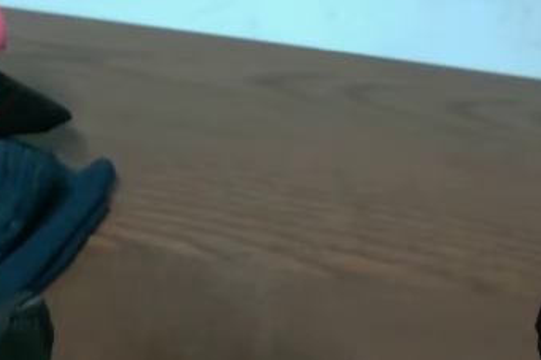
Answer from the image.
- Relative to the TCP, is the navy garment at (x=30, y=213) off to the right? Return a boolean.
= false
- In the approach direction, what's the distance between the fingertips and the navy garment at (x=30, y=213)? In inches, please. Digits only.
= 7.0
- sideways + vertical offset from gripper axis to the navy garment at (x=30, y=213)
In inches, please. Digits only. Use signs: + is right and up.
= -6.1, -4.0
